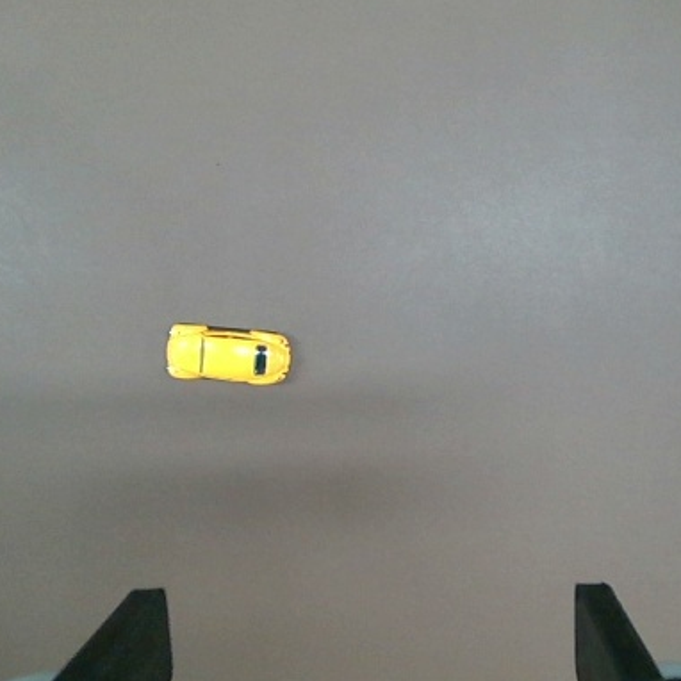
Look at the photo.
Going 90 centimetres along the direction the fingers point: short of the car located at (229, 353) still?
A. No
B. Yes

A

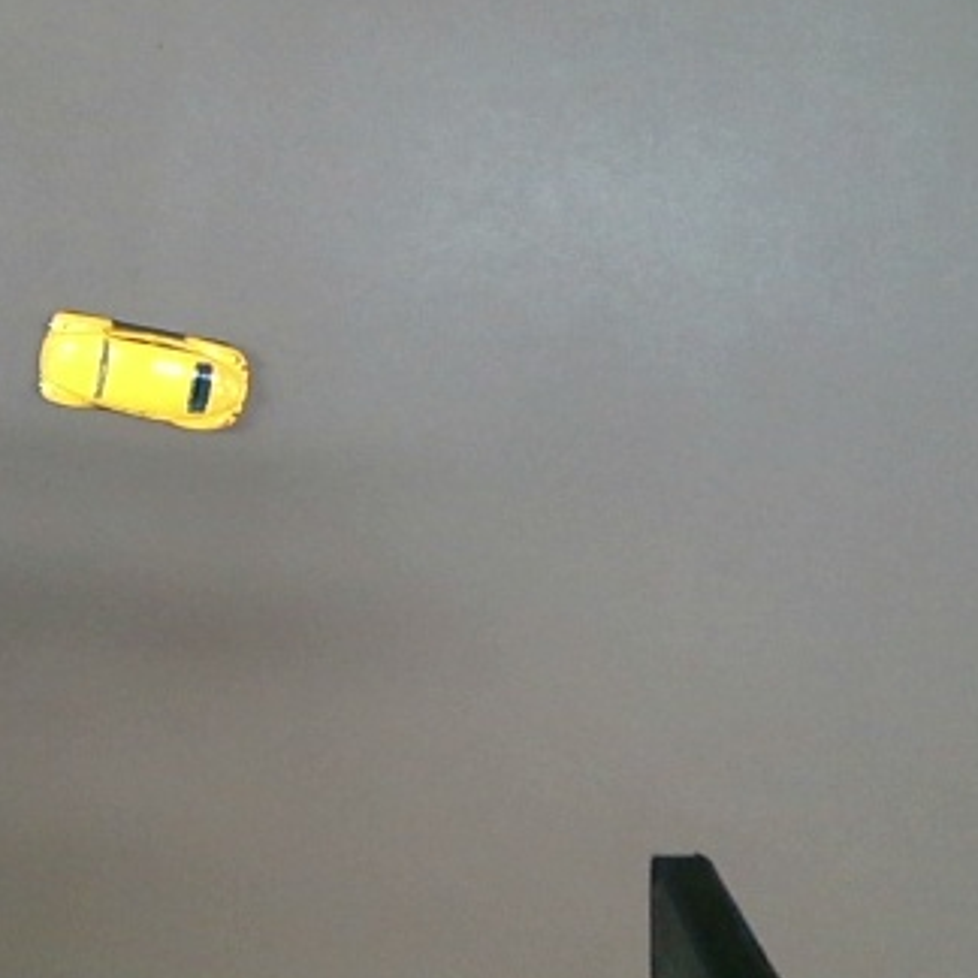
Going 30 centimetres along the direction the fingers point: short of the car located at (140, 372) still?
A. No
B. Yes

B

